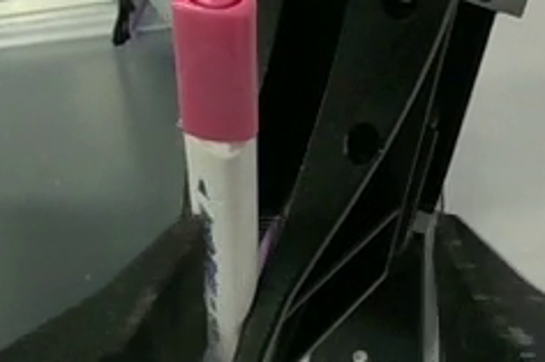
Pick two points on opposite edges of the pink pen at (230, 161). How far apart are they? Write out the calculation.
Physical size ≈ 1.1 cm
Edge pixels: (188, 163), (255, 161)
Size in pixels = √((255 − 188)² + (163 − 161)²) = 67 px
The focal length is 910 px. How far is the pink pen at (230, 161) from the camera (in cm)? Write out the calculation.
Distance = focal length × physical size / size in pixels = 910 × 1.1 / 67 = 14.9 cm
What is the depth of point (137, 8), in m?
0.839
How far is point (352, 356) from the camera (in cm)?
55.9
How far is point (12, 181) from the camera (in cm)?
74.5
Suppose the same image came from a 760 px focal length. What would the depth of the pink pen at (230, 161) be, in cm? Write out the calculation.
Distance = focal length × physical size / size in pixels = 760 × 1.1 / 67 = 12.5 cm
